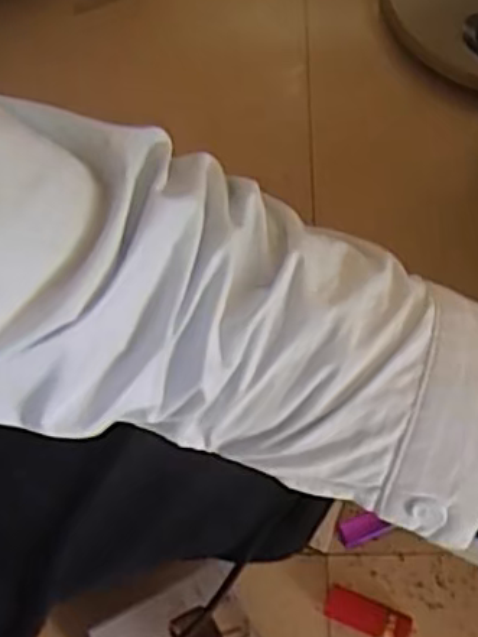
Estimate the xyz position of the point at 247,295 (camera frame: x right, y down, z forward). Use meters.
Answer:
(0.003, -0.009, 0.292)

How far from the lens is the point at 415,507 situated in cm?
30.8

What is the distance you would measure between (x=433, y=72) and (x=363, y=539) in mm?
531

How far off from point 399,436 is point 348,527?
1.607 feet

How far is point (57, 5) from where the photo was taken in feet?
3.421

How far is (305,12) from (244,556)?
746mm

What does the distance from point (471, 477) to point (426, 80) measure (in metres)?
0.767

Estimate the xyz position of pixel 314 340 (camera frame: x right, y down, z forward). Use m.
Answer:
(0.026, 0.007, 0.293)

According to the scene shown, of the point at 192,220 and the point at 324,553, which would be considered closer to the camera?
the point at 192,220

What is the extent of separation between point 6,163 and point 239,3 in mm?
841

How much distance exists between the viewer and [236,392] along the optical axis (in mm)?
305

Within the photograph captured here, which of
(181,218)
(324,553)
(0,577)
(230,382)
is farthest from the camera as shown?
(324,553)

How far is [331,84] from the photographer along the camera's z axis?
1.017m

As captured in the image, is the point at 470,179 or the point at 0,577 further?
the point at 470,179

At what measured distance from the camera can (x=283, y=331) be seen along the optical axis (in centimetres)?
29.4

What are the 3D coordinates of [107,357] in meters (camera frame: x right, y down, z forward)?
(-0.042, 0.012, 0.275)

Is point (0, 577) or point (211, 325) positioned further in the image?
point (0, 577)

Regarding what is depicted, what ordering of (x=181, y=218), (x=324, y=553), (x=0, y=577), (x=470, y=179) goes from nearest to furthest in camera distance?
(x=181, y=218)
(x=0, y=577)
(x=324, y=553)
(x=470, y=179)

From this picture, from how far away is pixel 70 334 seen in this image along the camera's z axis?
26.1 centimetres

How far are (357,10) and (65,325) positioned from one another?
2.784ft

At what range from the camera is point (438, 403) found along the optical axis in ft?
0.963

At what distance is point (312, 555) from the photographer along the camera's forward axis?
29.82 inches

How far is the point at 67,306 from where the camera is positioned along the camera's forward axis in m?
0.260
